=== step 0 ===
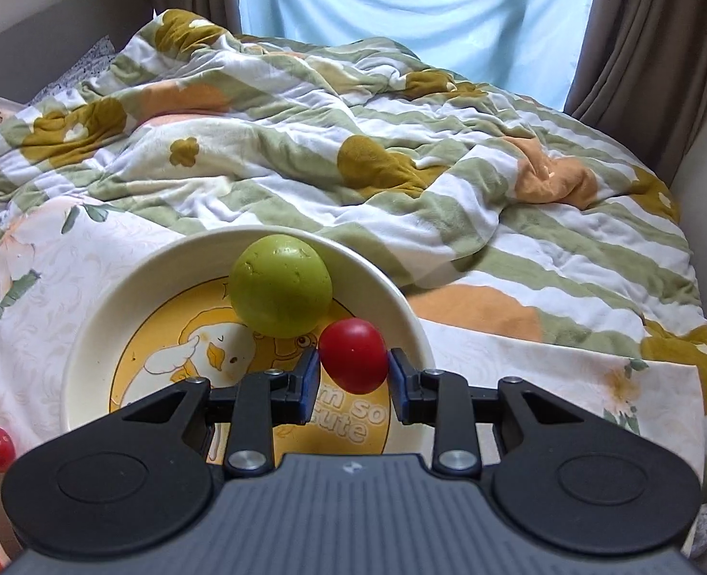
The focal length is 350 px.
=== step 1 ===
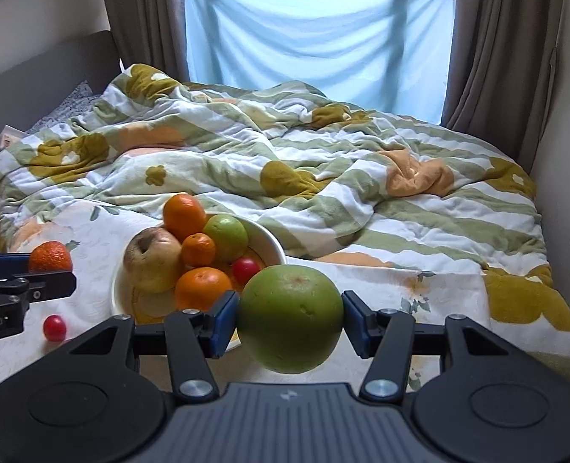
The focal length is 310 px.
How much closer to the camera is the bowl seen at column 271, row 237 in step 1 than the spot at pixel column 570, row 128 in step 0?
42.0 centimetres
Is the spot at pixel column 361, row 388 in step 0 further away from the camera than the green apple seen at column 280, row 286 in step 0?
No
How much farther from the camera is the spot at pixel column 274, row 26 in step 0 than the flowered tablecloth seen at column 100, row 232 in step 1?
72.8 centimetres
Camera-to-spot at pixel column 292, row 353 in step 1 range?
11.5 centimetres
